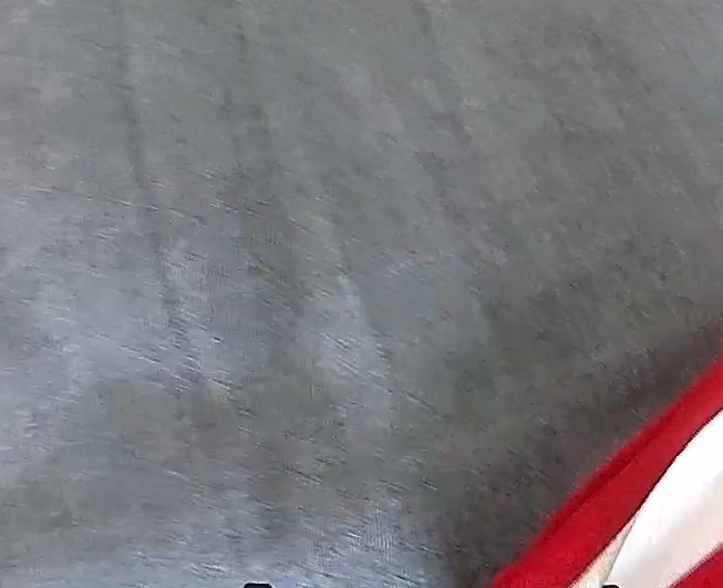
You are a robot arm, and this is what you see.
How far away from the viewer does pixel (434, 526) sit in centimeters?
11.7
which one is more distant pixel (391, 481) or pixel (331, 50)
pixel (331, 50)
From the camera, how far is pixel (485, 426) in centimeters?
12.1
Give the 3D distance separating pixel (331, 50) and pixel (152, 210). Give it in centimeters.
5.2
